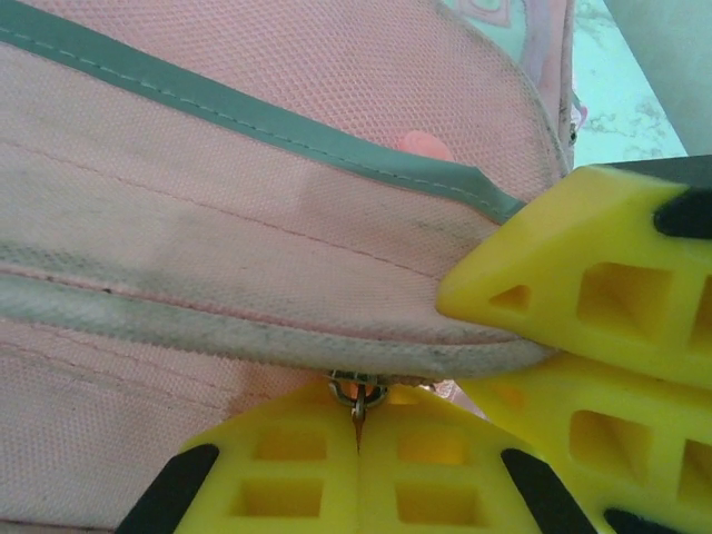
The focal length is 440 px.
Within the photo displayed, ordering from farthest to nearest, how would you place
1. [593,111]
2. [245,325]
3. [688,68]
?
[688,68]
[593,111]
[245,325]

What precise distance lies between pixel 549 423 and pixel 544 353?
0.012m

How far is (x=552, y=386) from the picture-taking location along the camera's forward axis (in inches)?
2.68

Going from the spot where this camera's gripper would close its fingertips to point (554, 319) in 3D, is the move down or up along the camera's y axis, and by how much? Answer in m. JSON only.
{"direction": "up", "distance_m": 0.021}

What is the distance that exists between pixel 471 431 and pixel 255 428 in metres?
0.034

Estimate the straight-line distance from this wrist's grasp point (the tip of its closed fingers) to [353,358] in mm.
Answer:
38

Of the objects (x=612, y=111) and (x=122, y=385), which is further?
(x=612, y=111)

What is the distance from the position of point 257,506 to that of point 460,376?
34 millimetres

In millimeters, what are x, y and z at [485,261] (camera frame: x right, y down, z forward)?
(23, -1, 75)

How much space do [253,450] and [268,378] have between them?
46 mm

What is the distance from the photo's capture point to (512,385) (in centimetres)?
7.2

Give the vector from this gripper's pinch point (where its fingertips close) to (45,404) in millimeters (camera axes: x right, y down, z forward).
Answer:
(-72, 2, 4)

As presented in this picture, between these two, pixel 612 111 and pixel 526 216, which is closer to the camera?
pixel 526 216

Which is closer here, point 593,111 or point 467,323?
point 467,323

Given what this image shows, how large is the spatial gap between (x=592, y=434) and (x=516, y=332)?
0.022 metres

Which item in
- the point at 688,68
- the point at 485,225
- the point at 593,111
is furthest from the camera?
the point at 688,68

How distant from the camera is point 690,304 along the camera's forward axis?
56 mm

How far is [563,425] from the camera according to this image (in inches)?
2.70

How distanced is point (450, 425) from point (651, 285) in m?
0.036

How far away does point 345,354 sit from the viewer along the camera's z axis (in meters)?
0.061

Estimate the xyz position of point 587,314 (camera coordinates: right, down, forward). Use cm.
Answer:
(3.5, 0.7, 6.5)

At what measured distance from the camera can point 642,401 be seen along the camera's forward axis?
2.43 inches

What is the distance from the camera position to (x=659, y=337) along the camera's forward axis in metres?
0.059

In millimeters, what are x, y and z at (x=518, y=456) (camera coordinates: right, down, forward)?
(24, 27, 62)

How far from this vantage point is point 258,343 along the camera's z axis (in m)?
0.060

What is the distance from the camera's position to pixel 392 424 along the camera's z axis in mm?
71

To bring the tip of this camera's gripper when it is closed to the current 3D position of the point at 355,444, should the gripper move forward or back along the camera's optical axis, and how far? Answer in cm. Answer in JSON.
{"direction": "back", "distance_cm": 3.0}
